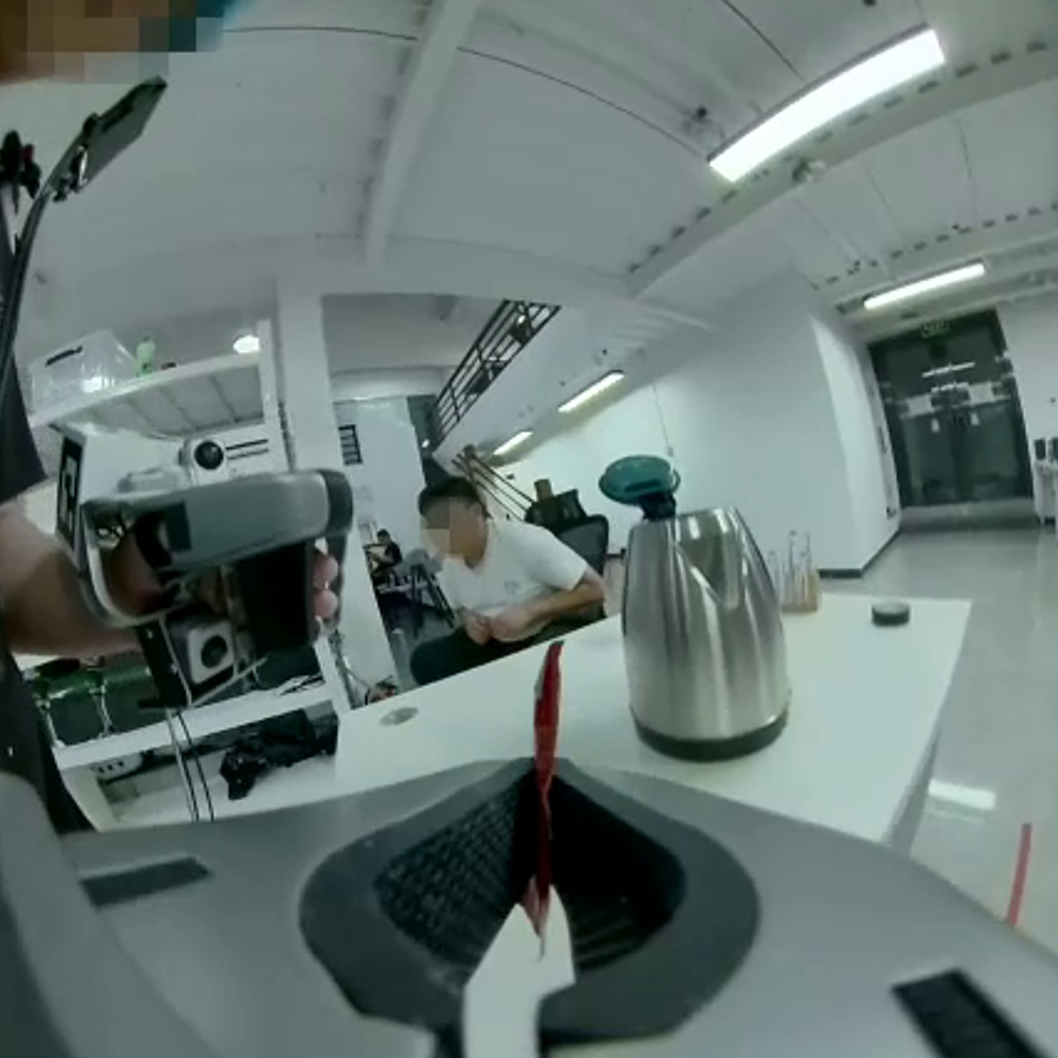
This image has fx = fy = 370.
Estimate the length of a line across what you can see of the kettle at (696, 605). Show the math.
True size ≈ 12.6 cm
Edge pixels: (625, 615), (775, 594)
Size in pixels = √((775 − 625)² + (615 − 594)²) = 151 px
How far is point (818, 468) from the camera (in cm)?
290.9
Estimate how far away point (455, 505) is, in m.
1.185
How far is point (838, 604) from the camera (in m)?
0.540
